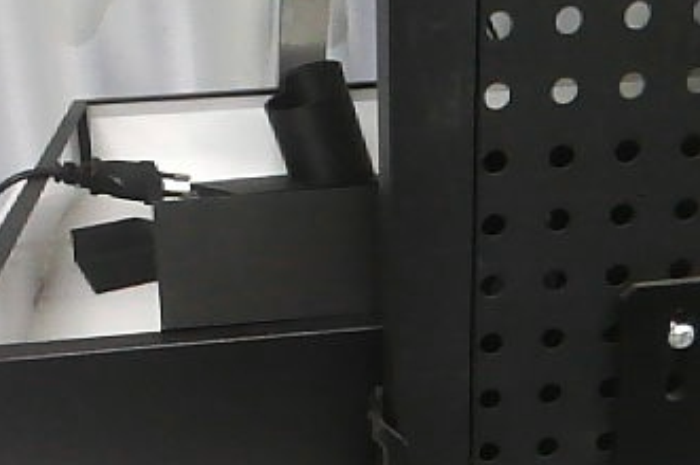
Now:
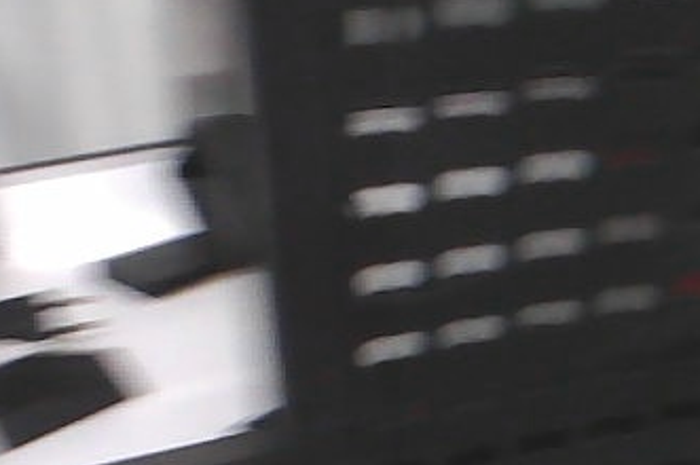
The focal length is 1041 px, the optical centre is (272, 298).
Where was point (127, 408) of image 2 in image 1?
hidden
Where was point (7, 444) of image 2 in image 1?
[110, 279]
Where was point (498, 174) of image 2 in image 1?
out of view
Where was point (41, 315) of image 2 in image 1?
[149, 202]
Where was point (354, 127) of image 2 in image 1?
out of view
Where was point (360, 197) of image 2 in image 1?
out of view
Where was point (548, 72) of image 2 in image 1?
out of view
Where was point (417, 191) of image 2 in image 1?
out of view
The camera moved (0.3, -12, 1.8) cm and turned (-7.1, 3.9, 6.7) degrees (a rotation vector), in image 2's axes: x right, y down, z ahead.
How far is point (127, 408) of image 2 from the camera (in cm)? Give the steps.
Match in image 1: hidden, so can't triangulate
Depth by eye ≈ 46.7 cm
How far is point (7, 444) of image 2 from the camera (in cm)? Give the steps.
Match in image 1: (110, 279)
Lens distortion: small
With the camera's turn undone = (110, 279) rotated by (7.1, -3.9, -6.7) degrees = (26, 172)
Parallax in y = 172 - 444 = -272 px
Pixels from centre = 172 - 298 = -126 px
Depth = (focal length · move down - pixels from centre · move ahead) / parallax = (1041 · (-12) - (-126) · 1.8) / (-272) = (-12492 - (-226.8)) / (-272) = -12265.2 / (-272) = 45.1 cm
